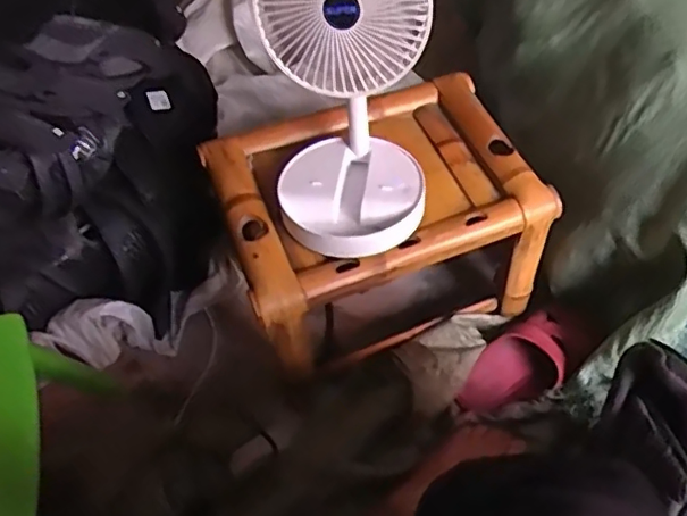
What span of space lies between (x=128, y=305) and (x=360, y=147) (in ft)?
1.173

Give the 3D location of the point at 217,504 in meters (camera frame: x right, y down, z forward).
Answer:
(-0.143, 0.281, 0.787)

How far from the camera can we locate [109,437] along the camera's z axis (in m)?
0.858

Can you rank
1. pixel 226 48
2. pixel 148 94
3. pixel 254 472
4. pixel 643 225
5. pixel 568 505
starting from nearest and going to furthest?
pixel 568 505
pixel 643 225
pixel 254 472
pixel 148 94
pixel 226 48

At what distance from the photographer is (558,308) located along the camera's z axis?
938 millimetres

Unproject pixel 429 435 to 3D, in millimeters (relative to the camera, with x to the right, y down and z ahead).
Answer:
(106, 216, 817)

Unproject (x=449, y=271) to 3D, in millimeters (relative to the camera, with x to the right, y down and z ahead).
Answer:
(160, 20, 1003)

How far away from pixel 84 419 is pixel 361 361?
35.6 cm

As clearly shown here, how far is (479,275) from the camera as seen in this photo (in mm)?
1003

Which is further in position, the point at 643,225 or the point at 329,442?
the point at 329,442

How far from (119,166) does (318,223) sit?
331 mm

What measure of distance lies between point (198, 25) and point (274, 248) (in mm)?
809

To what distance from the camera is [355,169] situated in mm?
809

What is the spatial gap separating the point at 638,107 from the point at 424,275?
15.41 inches

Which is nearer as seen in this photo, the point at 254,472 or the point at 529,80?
the point at 254,472

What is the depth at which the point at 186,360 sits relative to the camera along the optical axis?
3.053ft

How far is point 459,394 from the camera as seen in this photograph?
0.855m

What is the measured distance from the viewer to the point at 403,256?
729mm

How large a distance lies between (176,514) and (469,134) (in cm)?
57.1

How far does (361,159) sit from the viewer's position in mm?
795

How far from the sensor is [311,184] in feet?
2.479

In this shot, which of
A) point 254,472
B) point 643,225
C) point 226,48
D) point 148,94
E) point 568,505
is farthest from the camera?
point 226,48

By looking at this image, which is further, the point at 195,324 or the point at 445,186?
the point at 195,324
